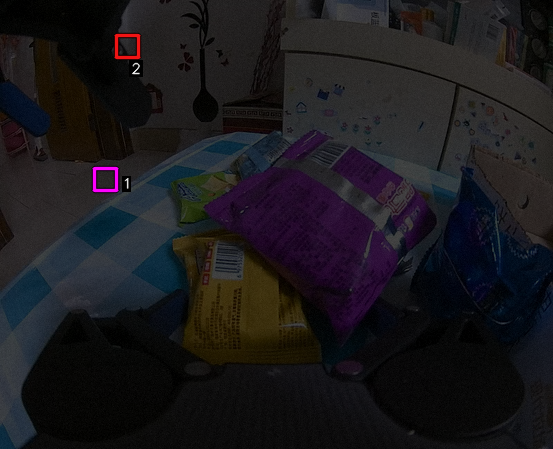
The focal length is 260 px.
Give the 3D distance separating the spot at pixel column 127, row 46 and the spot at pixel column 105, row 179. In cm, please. 67.4
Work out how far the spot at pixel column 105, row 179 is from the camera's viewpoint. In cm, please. 92.1
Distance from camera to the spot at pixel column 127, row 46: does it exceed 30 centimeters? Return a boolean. True
